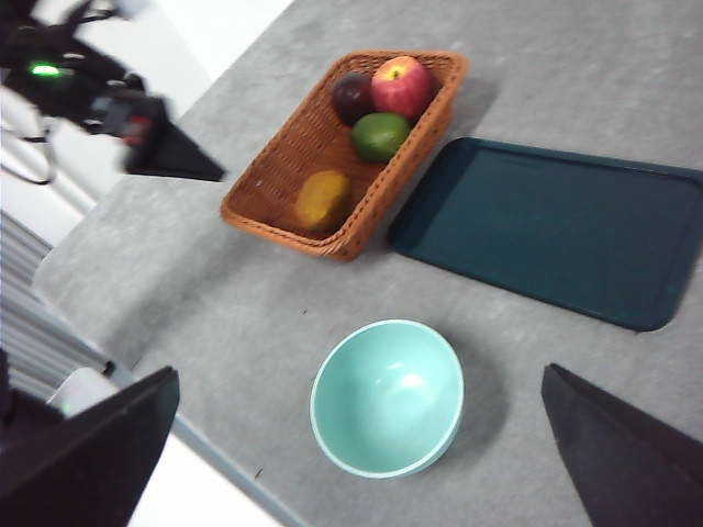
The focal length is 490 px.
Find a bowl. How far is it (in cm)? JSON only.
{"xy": [387, 400], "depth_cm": 42.1}
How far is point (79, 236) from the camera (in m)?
0.761
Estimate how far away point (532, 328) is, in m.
0.415
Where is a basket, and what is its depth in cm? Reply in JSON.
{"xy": [313, 142], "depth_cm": 62.9}
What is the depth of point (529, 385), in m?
0.390
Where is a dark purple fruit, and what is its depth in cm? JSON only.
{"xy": [353, 101], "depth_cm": 59.2}
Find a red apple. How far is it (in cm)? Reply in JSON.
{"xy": [401, 85], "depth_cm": 54.9}
